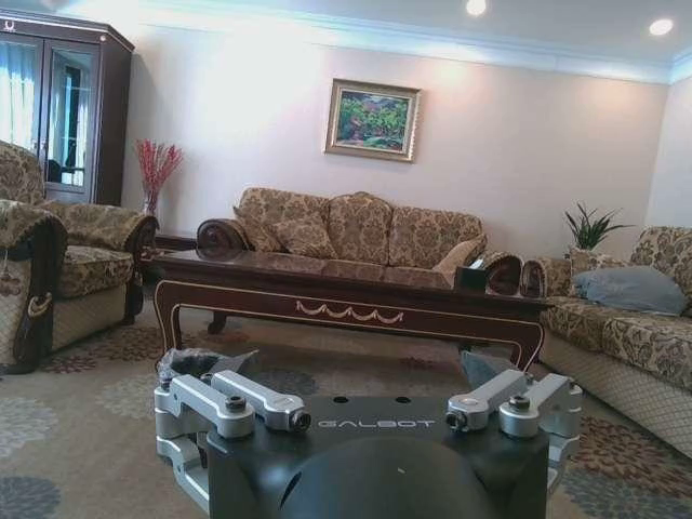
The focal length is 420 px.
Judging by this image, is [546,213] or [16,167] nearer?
[16,167]

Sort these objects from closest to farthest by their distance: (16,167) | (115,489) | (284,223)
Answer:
(115,489) → (16,167) → (284,223)

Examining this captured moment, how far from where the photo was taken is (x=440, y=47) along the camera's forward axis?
3.71 m

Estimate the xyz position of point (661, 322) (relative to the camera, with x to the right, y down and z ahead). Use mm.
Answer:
(1432, 272, 1872)

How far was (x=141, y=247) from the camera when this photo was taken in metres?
2.46

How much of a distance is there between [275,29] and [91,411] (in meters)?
3.41

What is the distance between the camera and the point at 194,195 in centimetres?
382.9

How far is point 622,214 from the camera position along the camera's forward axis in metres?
3.85

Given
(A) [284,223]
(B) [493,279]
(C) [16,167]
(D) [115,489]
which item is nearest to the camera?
(D) [115,489]

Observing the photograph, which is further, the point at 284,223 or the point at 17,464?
the point at 284,223

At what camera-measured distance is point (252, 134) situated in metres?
3.78

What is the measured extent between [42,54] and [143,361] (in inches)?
113.78

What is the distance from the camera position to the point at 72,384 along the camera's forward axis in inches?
63.72

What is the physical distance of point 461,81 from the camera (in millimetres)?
3742

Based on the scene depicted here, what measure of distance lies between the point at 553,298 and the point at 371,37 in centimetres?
269.2

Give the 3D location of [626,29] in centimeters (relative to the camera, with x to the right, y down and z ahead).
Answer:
(236.6, -192.3, 347.4)

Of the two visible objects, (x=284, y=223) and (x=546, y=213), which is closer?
(x=284, y=223)

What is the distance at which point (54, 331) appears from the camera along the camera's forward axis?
5.908 feet

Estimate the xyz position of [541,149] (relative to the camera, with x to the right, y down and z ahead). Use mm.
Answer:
(1808, -1013, 3797)

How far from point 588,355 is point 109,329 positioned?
254.8 cm

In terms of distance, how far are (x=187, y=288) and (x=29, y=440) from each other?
2.453ft

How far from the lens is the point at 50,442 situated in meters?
1.22

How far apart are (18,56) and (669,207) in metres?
5.52
